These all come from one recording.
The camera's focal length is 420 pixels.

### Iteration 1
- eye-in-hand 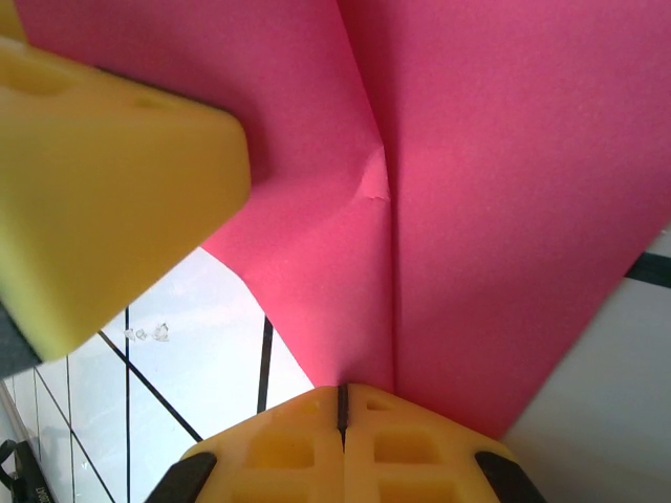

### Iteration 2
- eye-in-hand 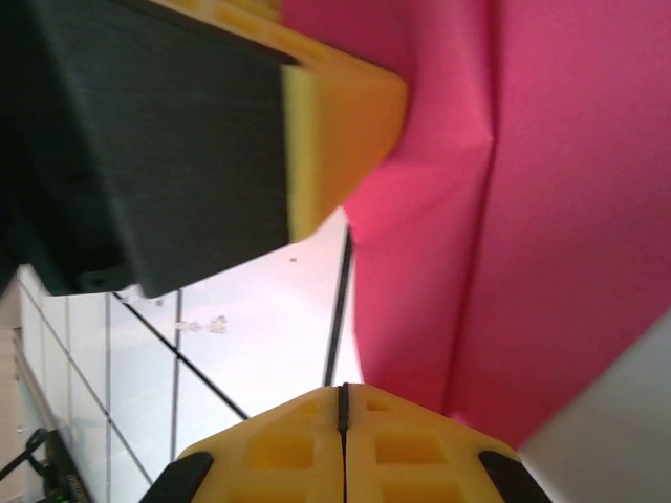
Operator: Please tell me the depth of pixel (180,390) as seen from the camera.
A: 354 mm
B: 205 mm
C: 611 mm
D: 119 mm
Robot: B
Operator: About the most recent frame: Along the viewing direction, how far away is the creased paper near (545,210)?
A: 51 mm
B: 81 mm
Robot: B
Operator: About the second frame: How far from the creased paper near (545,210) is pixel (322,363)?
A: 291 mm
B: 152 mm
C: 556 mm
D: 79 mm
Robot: D
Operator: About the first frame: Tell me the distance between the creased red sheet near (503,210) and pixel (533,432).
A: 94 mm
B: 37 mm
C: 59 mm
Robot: B
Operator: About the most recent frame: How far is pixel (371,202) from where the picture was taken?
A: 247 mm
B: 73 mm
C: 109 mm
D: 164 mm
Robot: C
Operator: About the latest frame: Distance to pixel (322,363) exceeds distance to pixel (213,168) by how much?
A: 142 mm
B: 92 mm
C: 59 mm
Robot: C
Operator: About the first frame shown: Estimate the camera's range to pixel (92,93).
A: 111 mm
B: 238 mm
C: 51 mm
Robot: C
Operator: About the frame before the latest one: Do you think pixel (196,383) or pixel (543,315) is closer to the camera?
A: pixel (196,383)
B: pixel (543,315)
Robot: B
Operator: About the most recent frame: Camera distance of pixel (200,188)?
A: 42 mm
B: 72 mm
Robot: B
